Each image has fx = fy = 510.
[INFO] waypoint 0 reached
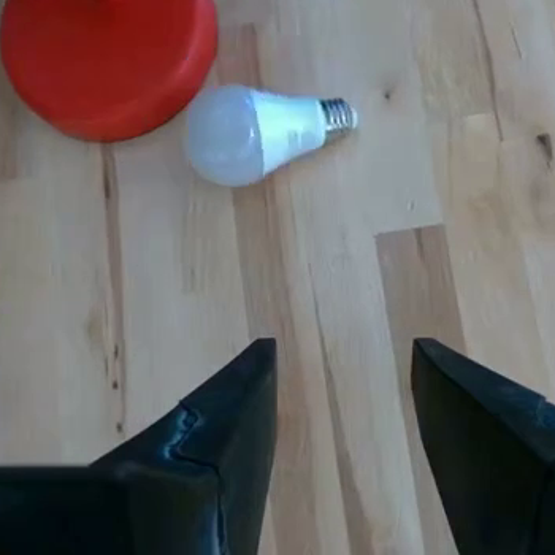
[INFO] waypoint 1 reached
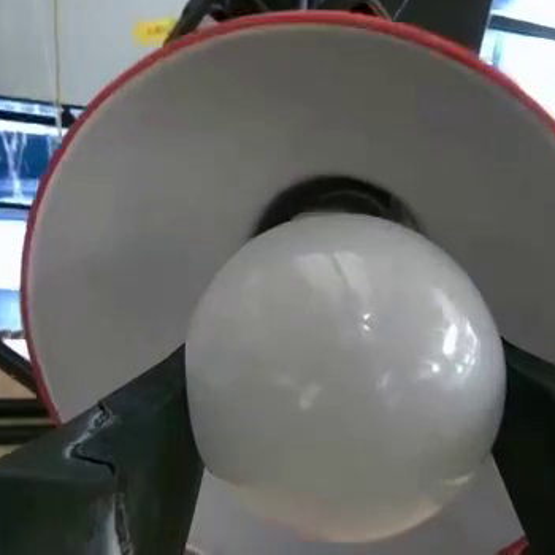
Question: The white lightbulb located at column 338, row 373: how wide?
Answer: approx. 5.1 centimeters

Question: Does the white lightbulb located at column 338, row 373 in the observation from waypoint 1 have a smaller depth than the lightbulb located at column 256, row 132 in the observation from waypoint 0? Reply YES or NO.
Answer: YES

